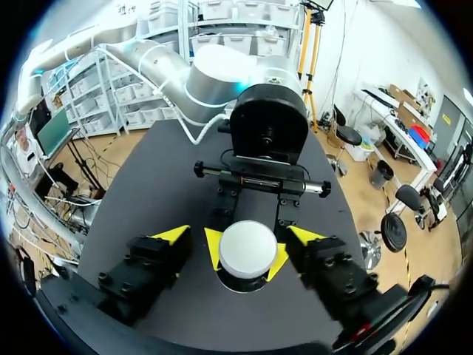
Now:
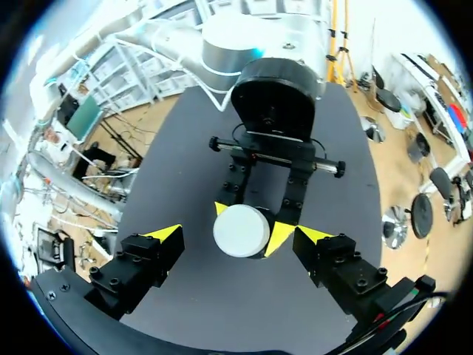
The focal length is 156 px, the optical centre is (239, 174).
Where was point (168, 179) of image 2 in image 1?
[134, 212]
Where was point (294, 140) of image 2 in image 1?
[283, 163]
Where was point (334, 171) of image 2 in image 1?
[320, 191]
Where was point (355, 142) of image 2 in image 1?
[323, 174]
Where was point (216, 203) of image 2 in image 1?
[206, 229]
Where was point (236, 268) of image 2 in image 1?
[218, 306]
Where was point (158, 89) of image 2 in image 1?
[126, 120]
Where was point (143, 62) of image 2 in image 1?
[116, 88]
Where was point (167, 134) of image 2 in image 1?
[135, 165]
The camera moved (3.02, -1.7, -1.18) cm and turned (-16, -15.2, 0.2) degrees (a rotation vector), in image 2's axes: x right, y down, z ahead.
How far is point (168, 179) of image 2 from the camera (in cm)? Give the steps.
Same point in image 1: (134, 212)
Lens distortion: too large to triangulate
Estimated depth ≈ 39.0 cm
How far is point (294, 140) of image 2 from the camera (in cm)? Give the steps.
Same point in image 1: (283, 163)
Lens distortion: small
With the camera's turn undone = (283, 163) rotated by (16, 15.2, -0.2) degrees = (338, 112)
Disparity in x = 338 - 294 = 44 px
Pixels from centre = 338 - 239 = 99 px
Depth = (focal length · move right - pixels from centre · move ahead) / disparity = (156 · 3.02 - 99 · (-1.18)) / 44 = (471.12 - (-116.82)) / 44 = 587.94 / 44 = 13.4 cm
